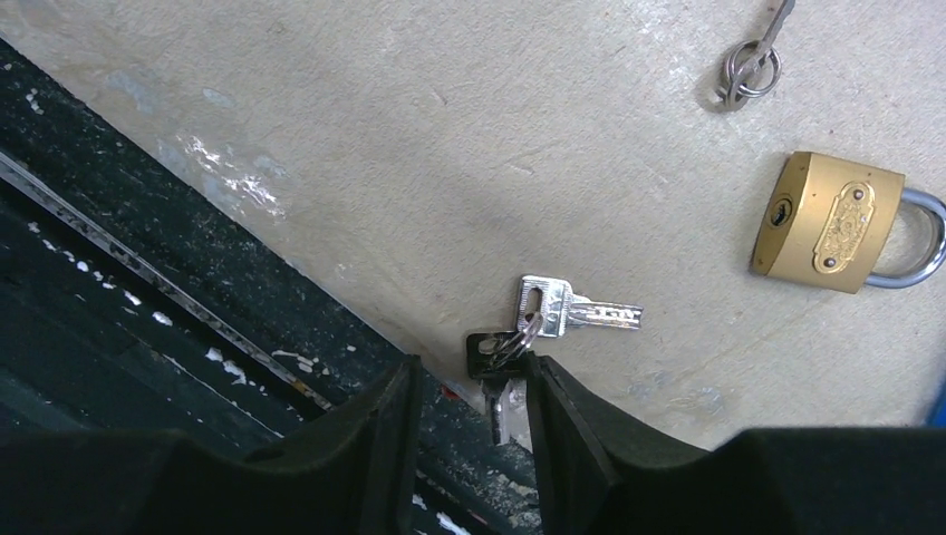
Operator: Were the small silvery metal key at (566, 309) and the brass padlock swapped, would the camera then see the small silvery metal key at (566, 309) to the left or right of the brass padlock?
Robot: right
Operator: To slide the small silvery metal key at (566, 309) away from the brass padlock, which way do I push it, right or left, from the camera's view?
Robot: left
